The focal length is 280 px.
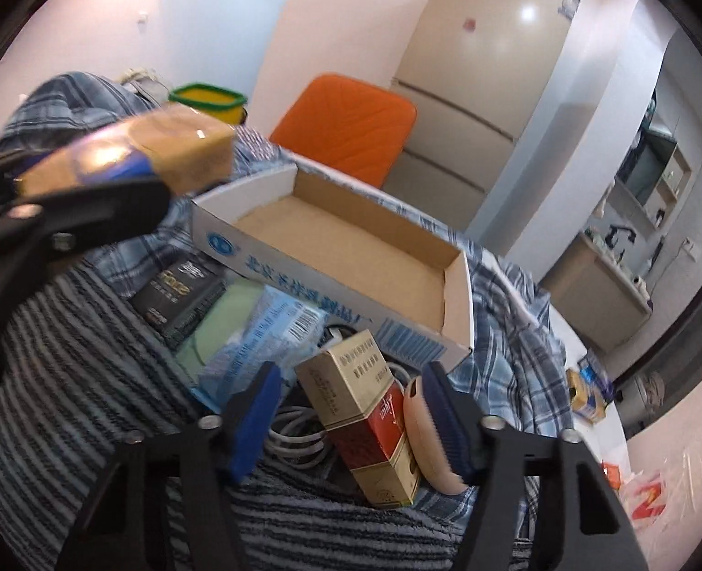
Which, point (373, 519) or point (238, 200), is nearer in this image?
point (373, 519)

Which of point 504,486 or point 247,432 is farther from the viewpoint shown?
point 247,432

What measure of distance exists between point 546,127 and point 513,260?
81.9 cm

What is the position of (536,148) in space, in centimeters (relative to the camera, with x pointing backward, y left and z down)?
(-117.2, -101.5, -76.0)

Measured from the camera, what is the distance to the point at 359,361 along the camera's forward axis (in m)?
0.136

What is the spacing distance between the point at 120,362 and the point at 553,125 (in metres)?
1.735

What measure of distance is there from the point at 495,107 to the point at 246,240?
1.034 metres

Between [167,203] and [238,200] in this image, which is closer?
[167,203]

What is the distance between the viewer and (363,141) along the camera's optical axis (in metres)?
0.603

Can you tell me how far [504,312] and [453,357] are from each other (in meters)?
0.167

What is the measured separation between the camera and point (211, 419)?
0.232ft

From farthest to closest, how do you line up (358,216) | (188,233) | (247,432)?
1. (358,216)
2. (188,233)
3. (247,432)

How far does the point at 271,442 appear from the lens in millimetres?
129

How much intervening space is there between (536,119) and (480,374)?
156.7 centimetres

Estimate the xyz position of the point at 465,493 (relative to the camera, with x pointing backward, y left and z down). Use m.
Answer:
(-0.136, -0.075, 0.134)

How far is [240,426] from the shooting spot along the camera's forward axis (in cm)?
7.0

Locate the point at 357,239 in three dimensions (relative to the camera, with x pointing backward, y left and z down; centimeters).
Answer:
(-32.9, -0.8, -5.4)

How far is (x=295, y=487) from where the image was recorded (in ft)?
0.382

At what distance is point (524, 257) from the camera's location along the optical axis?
111.9 cm

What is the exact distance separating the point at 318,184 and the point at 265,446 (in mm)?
304

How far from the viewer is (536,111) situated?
1057 mm

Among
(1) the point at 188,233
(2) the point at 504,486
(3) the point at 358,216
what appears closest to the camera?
(2) the point at 504,486

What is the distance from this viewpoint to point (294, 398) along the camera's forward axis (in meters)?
0.162
